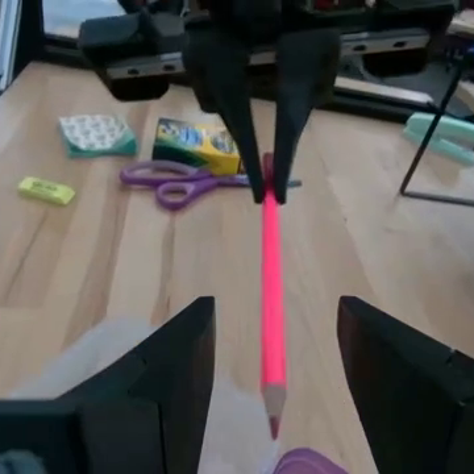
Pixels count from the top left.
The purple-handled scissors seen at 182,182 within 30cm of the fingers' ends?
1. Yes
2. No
2
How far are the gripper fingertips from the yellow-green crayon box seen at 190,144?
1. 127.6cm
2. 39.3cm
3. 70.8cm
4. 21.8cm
2
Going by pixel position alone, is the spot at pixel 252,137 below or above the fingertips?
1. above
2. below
1
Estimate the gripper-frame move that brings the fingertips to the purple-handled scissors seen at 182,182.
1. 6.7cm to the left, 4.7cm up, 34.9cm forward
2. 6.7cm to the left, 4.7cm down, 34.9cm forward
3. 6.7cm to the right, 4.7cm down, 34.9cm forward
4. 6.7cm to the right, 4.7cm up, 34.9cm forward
2
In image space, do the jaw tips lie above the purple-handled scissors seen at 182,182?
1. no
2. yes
1
